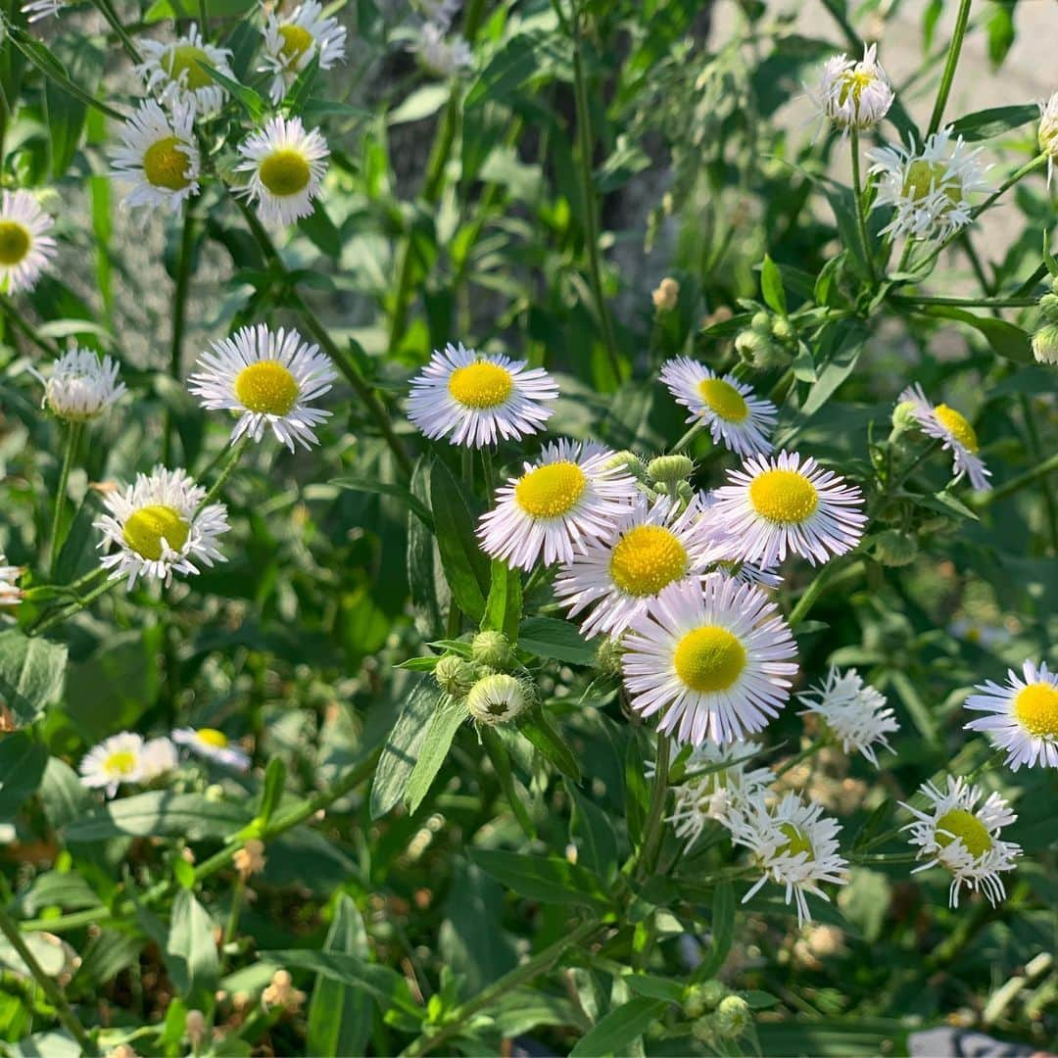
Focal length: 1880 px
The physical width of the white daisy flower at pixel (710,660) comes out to 2 cm.
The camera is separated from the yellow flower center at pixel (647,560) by 23 cm.
